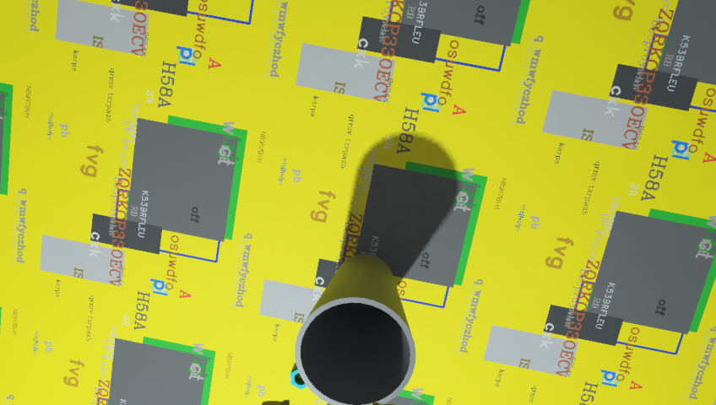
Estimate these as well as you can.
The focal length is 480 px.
Q: In terms of distance from the camera, by what margin does the nut at (296, 380) exceed the cup at (357, 337)?
A: approximately 5.4cm
Q: Could you estimate how far pixel (447, 93) is from the camera?
A: approximately 34.3cm
Q: Checking: how far is pixel (702, 306) from my camera right now?
A: approximately 35.9cm
Q: What's the range from the camera to pixel (532, 95)?
A: approximately 34.0cm
Q: What distance separates pixel (35, 120) from the camera?
A: approximately 36.4cm
Q: what depth is pixel (712, 367) at
A: approximately 36.7cm
